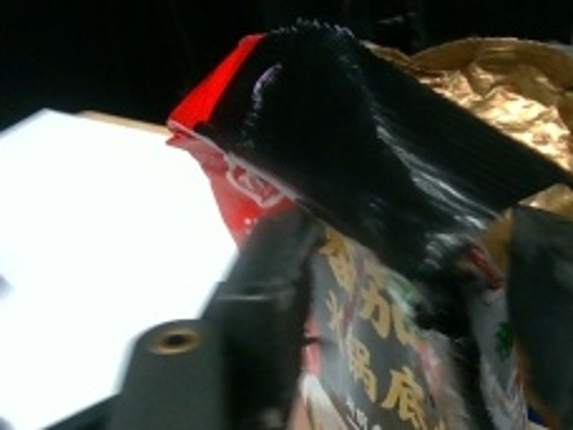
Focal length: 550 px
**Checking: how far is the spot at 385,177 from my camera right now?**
Roughly 9 cm

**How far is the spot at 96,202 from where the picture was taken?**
Roughly 53 cm

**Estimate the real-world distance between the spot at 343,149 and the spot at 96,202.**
Roughly 48 cm

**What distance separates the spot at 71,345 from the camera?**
Roughly 38 cm

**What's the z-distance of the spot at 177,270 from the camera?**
Roughly 42 cm

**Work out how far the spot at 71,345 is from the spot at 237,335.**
Roughly 34 cm

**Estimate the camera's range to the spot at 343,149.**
Roughly 9 cm

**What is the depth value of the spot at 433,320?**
Roughly 8 cm

